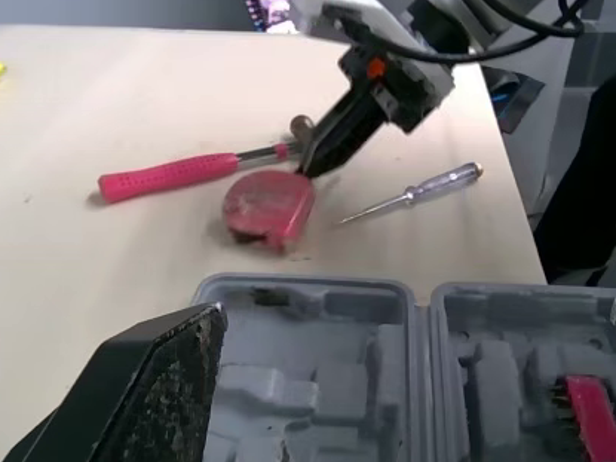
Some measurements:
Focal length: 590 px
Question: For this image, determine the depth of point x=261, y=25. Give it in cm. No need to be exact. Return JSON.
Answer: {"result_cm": 97}

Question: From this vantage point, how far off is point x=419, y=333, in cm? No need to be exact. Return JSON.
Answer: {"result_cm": 29}

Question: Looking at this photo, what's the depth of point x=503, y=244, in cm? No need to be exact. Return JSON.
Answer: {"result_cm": 37}

